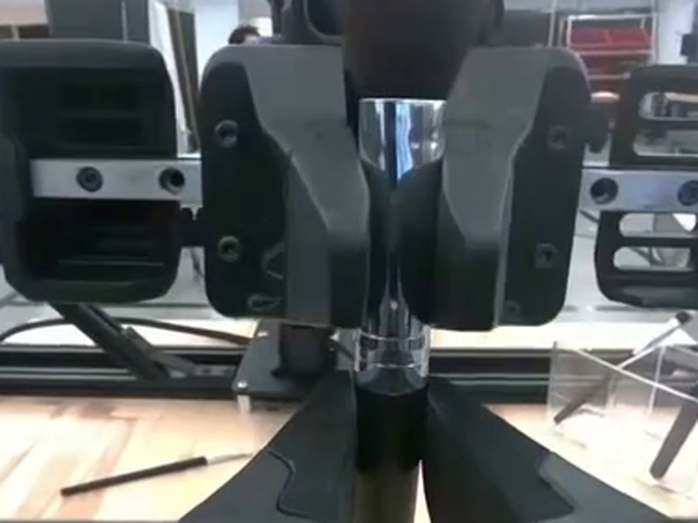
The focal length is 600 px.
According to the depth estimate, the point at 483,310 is 87 mm from the camera.
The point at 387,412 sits 95 mm from the camera.
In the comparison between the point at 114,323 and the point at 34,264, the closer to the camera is the point at 34,264.
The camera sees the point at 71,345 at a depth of 600 mm.
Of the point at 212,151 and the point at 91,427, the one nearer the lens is the point at 212,151.
